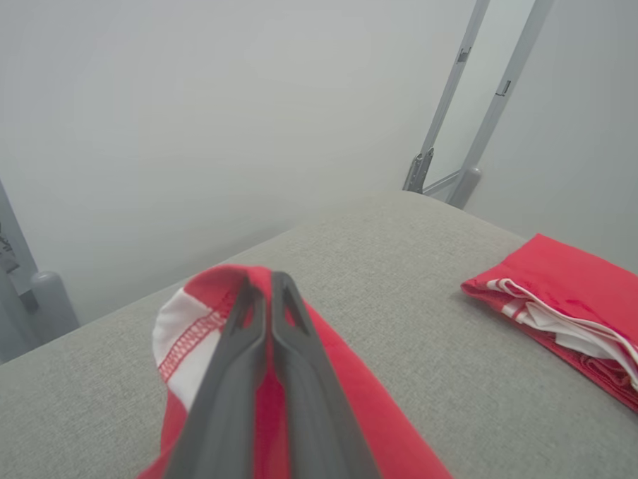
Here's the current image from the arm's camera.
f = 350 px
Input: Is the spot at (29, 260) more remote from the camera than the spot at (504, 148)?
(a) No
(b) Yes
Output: a
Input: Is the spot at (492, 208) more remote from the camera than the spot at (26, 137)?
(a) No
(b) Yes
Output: b
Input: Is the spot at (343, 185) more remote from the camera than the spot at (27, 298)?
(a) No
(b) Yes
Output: b
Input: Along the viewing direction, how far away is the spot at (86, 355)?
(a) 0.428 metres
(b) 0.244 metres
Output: b
